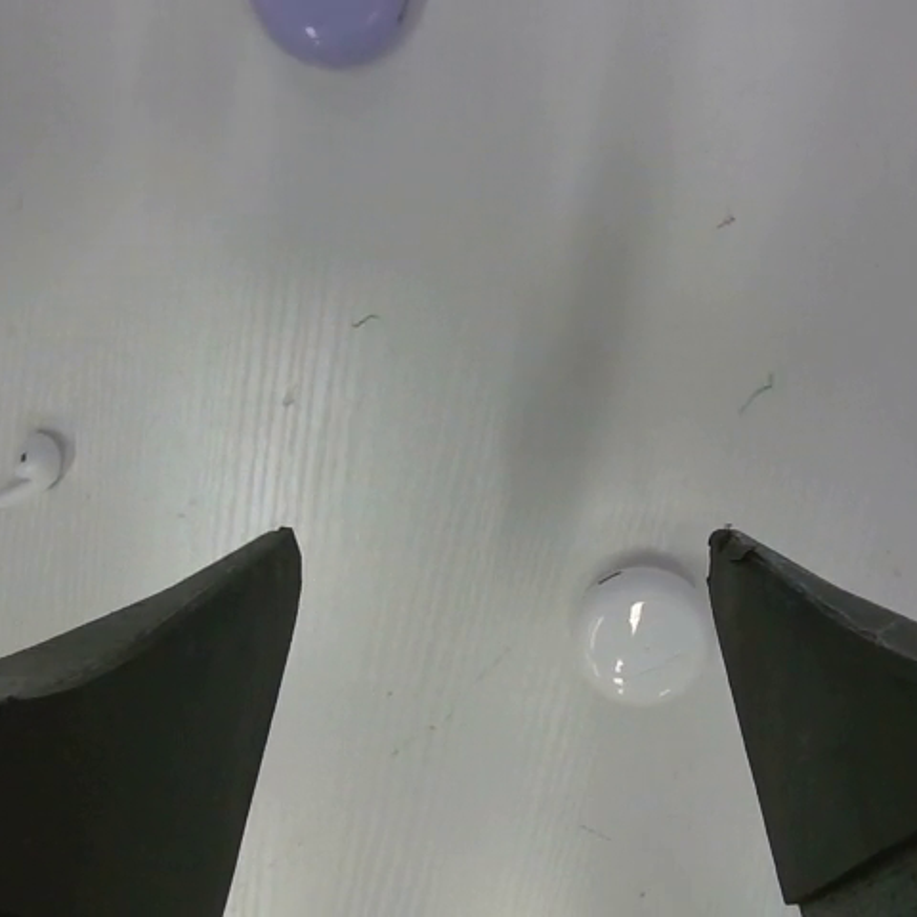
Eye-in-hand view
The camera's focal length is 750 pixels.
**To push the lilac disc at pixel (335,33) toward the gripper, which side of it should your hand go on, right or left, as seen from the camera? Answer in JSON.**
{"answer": "left"}

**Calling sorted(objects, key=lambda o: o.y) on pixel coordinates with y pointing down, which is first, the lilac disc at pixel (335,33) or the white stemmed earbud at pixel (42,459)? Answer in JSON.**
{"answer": "the lilac disc"}

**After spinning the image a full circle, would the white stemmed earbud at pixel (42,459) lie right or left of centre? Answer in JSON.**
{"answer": "left"}

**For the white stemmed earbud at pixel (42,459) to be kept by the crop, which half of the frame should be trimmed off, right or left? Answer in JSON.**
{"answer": "right"}

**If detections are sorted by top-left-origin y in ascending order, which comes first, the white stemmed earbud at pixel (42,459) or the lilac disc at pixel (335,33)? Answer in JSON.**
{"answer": "the lilac disc"}

